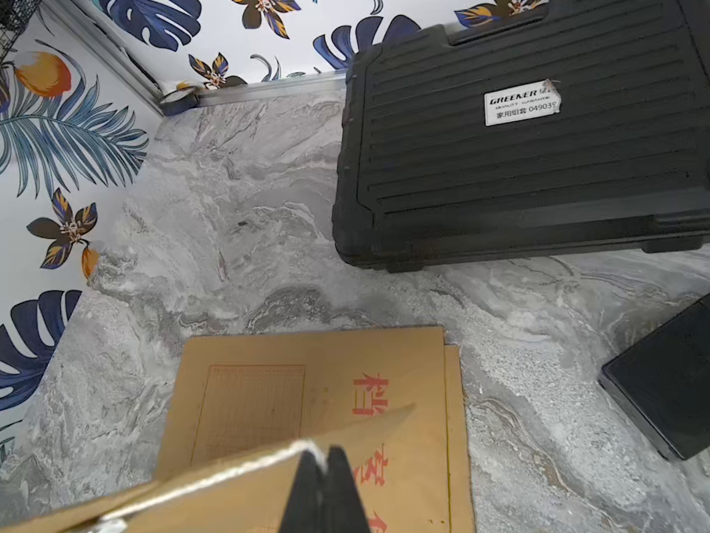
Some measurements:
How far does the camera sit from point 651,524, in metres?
0.334
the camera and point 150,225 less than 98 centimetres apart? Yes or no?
yes
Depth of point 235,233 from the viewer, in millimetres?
607
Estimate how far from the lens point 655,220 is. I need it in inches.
13.7
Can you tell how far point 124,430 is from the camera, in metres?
0.543
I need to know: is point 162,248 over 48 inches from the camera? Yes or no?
no
